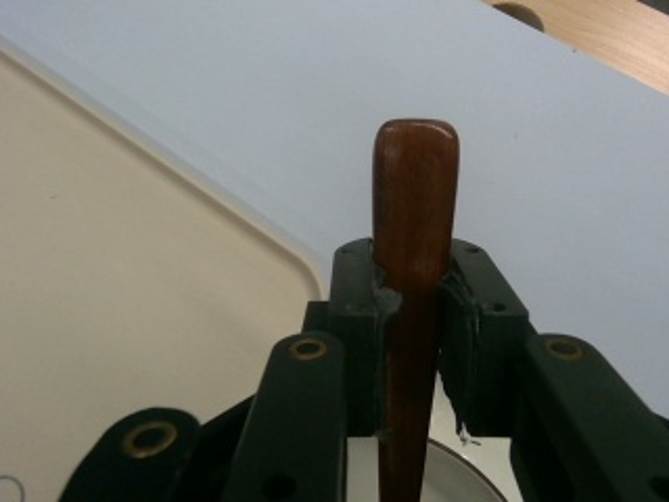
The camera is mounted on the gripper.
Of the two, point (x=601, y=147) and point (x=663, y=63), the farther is point (x=663, y=63).
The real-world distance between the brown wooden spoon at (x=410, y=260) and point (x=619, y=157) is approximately 24.4 cm.
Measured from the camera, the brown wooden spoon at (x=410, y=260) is 9.0 cm away.
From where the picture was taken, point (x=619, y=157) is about 26.5 cm away.
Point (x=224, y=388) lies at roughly 22.5 cm from the camera.
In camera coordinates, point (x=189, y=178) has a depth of 26.0 cm.
